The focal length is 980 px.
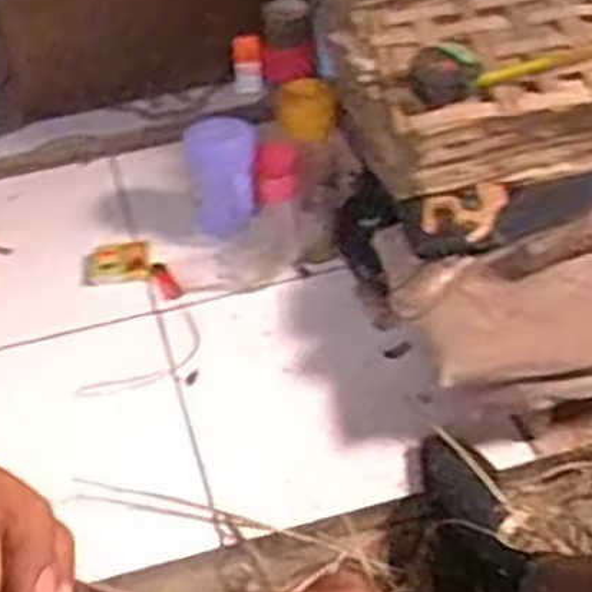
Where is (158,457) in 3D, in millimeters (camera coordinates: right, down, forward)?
(-173, 203, 1223)

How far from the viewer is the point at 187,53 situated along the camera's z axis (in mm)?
1704

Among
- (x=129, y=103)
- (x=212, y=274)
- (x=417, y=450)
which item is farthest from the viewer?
(x=129, y=103)

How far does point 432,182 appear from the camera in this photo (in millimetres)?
1302

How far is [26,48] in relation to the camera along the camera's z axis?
67.10 inches

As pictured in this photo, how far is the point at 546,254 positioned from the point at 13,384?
28.85 inches

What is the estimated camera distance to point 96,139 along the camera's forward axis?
5.538 ft

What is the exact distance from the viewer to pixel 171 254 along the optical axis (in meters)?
1.477

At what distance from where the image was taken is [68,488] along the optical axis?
1191 millimetres

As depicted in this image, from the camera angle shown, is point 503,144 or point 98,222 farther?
point 98,222

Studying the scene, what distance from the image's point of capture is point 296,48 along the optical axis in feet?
5.443

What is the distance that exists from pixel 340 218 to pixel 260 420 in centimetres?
35.2

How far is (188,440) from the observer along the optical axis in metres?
1.244

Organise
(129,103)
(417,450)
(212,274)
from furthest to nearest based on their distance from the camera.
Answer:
(129,103) → (212,274) → (417,450)

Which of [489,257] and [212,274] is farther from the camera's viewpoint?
[212,274]

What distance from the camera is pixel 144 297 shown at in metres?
1.437

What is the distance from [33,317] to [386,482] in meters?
0.594

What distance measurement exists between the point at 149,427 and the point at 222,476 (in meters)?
0.122

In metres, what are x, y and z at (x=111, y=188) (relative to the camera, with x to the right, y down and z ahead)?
(-0.307, -0.178, 1.605)

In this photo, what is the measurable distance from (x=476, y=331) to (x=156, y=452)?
1.382 feet

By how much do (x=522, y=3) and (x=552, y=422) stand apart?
578mm

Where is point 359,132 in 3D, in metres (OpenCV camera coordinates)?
(0.108, -0.282, 1.697)

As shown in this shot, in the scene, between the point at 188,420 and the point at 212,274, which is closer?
the point at 188,420
